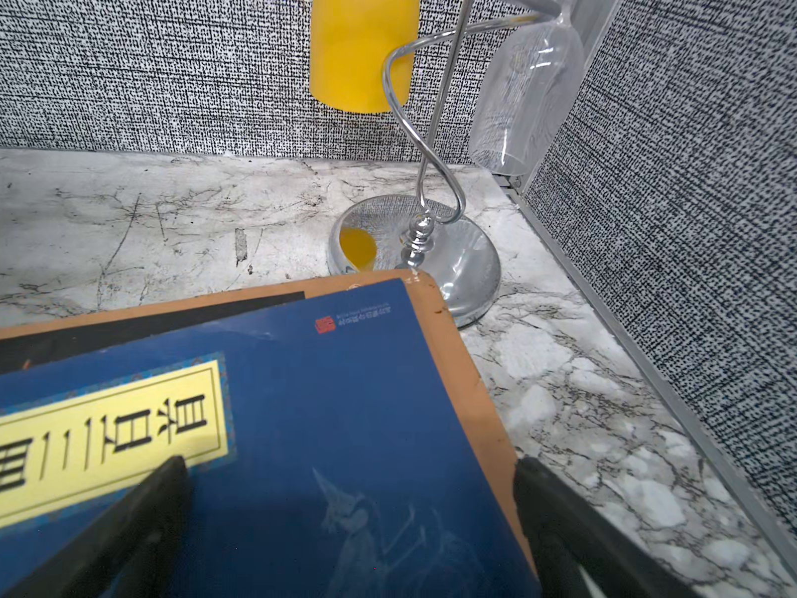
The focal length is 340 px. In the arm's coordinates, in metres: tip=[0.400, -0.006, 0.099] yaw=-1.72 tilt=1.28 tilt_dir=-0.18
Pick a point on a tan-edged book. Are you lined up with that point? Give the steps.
Tan-edged book: pixel (461, 356)
Where the gripper would land if lowered vertically: (356, 483)
Gap right in the image: about 0.038 m
Gap up in the image: about 0.041 m
Image right, in the arm's axes = (cos(yaw), sin(yaw)) = (cos(-1.72), sin(-1.72)) = (-0.149, -0.989)
Image up, in the arm's axes = (-sin(yaw), cos(yaw)) = (0.989, -0.149)
Move = gap right * image right + gap up * image up = 0.038 * (-0.149, -0.989) + 0.041 * (0.989, -0.149) = (0.035, -0.044) m
Goal = tip + move = (0.400, -0.006) + (0.035, -0.044) = (0.435, -0.050) m
Length of the move = sqrt(0.035^2 + (-0.044)^2) = 0.056 m
Lined up (within 0.02 m)? 0.056 >= 0.02, so no
